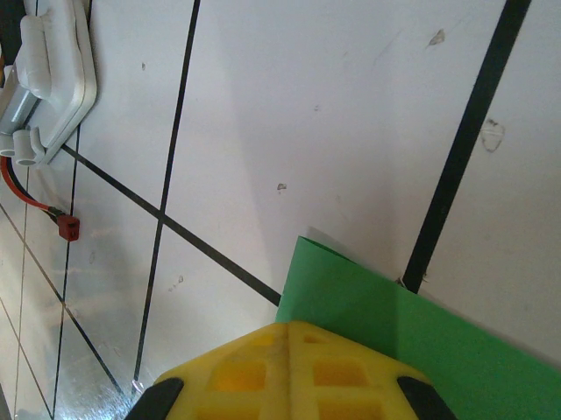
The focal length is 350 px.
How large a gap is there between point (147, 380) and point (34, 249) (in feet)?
0.602

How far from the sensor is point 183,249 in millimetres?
131

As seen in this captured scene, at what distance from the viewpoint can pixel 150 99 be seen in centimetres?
14.4

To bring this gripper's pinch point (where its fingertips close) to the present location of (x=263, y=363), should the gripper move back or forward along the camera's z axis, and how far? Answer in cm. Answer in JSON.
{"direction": "back", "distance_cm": 2.3}

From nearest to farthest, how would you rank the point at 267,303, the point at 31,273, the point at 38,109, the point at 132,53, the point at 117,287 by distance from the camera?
the point at 267,303 < the point at 132,53 < the point at 117,287 < the point at 38,109 < the point at 31,273

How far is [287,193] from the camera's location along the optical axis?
0.315 ft

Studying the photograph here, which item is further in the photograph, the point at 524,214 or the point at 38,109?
the point at 38,109

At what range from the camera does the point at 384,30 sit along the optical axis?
0.249 ft

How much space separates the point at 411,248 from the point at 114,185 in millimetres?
147

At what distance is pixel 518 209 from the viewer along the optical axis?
61 mm

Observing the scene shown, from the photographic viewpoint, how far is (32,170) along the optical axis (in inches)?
10.32

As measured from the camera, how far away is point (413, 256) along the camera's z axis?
74 millimetres

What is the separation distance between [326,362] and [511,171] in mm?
51

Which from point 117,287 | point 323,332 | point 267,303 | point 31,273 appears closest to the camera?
point 323,332

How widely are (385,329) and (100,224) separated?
0.161m

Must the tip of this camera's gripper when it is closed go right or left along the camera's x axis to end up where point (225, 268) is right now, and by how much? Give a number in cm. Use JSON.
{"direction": "left", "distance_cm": 2.0}

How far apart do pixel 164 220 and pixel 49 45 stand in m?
0.120

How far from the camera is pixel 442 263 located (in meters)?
0.070

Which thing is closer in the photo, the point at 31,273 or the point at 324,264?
the point at 324,264

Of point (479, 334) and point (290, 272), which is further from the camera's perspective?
point (290, 272)

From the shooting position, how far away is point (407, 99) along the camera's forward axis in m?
0.073

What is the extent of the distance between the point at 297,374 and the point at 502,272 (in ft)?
0.139

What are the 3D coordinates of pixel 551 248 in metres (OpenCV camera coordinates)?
(0.046, 0.006, 0.058)

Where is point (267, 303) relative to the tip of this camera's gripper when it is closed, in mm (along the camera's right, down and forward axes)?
(-6, -8, 10)

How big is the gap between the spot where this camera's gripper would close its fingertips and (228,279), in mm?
32

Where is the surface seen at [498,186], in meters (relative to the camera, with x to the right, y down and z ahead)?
(0.040, -0.005, 0.063)

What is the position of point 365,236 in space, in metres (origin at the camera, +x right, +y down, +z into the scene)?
(0.020, 0.005, 0.081)
